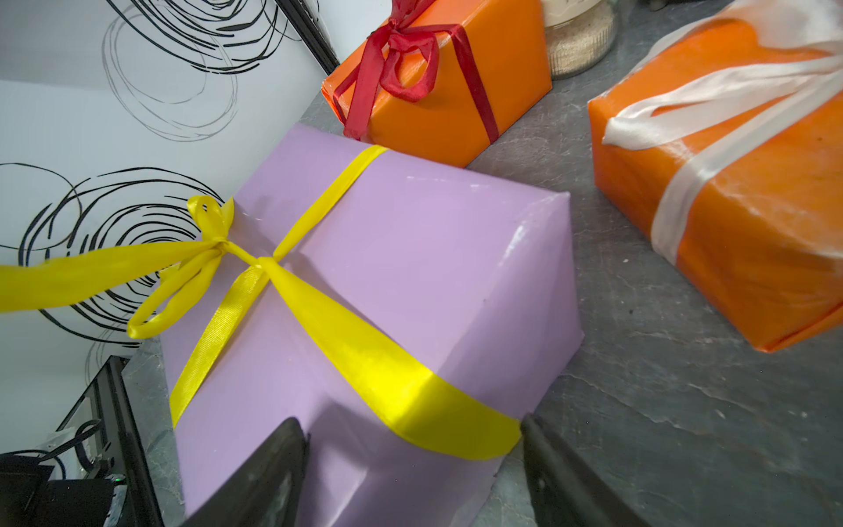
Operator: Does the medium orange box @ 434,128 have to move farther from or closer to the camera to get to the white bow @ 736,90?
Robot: closer
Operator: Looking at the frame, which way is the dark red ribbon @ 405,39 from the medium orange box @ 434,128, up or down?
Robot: up
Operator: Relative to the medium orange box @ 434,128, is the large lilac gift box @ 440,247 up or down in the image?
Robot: down
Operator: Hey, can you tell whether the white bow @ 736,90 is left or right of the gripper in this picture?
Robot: right
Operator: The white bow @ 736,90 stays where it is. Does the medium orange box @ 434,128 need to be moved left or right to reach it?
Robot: right
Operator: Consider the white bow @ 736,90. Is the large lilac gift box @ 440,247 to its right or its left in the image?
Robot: left
